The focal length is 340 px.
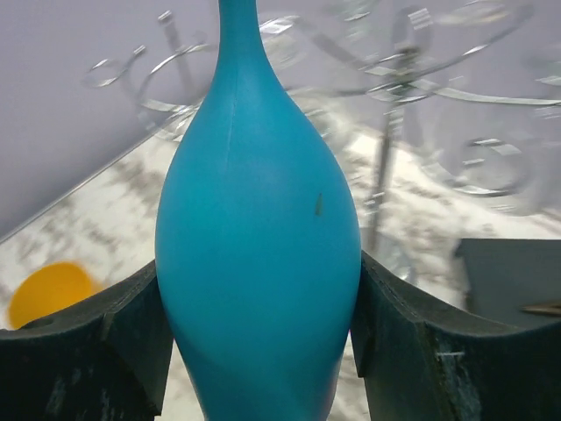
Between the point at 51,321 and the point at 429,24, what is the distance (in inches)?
23.15

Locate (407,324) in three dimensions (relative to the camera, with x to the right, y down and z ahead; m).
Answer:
(0.028, 0.025, 0.077)

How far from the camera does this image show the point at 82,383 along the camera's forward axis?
0.068m

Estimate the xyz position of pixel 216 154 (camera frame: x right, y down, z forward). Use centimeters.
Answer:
(-1.5, -1.3, 7.8)

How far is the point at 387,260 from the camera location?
0.519m

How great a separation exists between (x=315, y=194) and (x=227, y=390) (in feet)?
0.201

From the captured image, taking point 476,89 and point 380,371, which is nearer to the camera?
point 380,371

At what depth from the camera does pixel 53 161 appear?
0.654 meters

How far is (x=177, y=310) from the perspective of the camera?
0.092 m

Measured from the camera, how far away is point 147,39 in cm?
69.0

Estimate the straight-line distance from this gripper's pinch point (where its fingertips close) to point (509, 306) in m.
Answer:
0.406

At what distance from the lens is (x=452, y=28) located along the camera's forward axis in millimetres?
485

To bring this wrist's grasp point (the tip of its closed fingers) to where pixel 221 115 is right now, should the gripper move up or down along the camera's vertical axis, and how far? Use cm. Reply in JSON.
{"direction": "up", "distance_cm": 4.2}

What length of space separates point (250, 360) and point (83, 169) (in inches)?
29.71

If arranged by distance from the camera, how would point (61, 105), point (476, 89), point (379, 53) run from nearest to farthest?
1. point (476, 89)
2. point (379, 53)
3. point (61, 105)

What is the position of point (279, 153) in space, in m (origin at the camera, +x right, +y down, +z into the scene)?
(-0.001, -0.014, 0.081)

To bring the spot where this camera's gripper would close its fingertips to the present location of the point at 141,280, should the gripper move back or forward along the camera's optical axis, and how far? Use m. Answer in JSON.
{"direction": "back", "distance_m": 0.041}

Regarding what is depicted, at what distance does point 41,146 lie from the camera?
626mm

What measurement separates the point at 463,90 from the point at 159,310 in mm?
577

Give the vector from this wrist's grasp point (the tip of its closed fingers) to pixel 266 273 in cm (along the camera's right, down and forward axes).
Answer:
(0.2, -0.5, -6.7)

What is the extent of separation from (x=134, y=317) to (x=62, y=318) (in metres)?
0.017

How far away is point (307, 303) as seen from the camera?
87 mm

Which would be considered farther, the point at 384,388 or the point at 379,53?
the point at 379,53

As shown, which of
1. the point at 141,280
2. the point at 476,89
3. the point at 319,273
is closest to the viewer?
the point at 319,273

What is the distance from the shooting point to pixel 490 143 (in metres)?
0.559

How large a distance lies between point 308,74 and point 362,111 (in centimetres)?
14.1

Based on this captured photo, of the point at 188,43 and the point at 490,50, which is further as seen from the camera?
the point at 188,43
